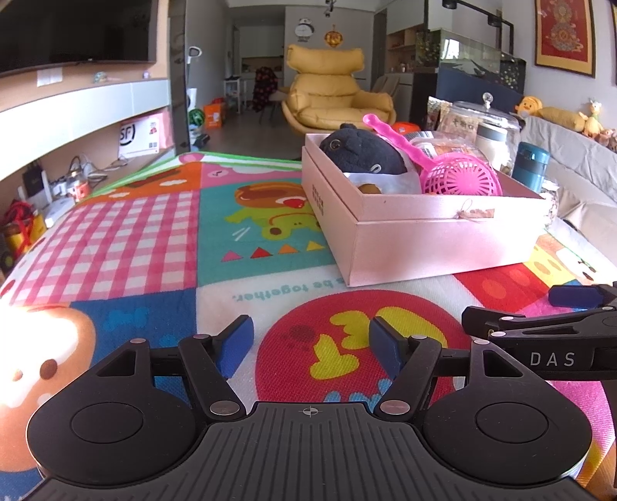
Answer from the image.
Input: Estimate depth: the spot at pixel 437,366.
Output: Approx. 0.080 meters
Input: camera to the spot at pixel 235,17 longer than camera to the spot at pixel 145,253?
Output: Yes
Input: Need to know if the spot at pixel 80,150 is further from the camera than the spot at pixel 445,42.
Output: No
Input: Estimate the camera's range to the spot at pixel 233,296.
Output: Approx. 0.188 meters
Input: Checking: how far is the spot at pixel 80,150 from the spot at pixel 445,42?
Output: Approx. 2.556 meters
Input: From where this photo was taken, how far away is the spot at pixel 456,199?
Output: Approx. 0.176 meters
